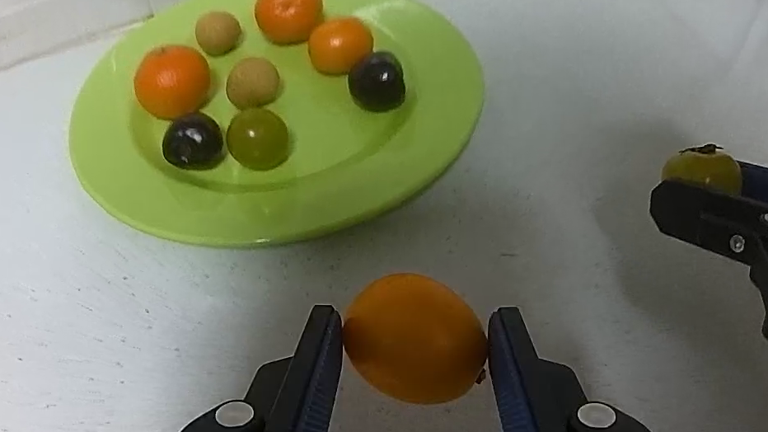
<question>Measuring distance in pixels from the image's bottom edge, which of the dark calyx or the smooth orange oval fruit at [415, 339] is closer?</question>
<answer>The smooth orange oval fruit.</answer>
<question>The gripper is over the dark calyx and must go to the smooth orange oval fruit at [415, 339]. Which way across the image should it move, left or right?</question>
<answer>Left.</answer>
<question>If the smooth orange oval fruit at [415, 339] started tipping sideways toward the dark calyx, which side of the smooth orange oval fruit at [415, 339], right or left as the camera sees it, would need a brace?</question>
<answer>Right.</answer>
<question>Ranking the objects by how close they appear to the image's bottom edge, closest first, does the dark calyx rank above the smooth orange oval fruit at [415, 339]?</question>
<answer>No.</answer>
